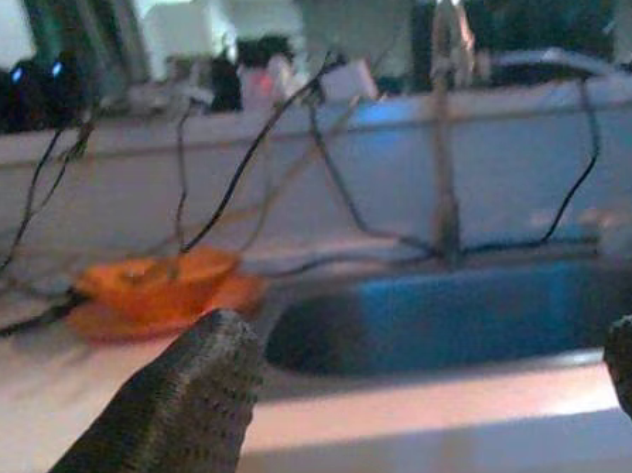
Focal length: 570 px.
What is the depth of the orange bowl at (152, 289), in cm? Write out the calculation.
Real span: about 14.0 cm
Edges: (93, 298), (228, 278)
Apparent span = sqrt((228 - 93)^2 + (298 - 278)^2) = 136 px
Depth = focal length * real span / apparent span = 570 * 14.0 / 136 = 58.7 cm
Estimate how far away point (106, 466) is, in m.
0.061
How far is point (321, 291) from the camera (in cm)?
72.4
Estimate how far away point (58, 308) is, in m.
0.681
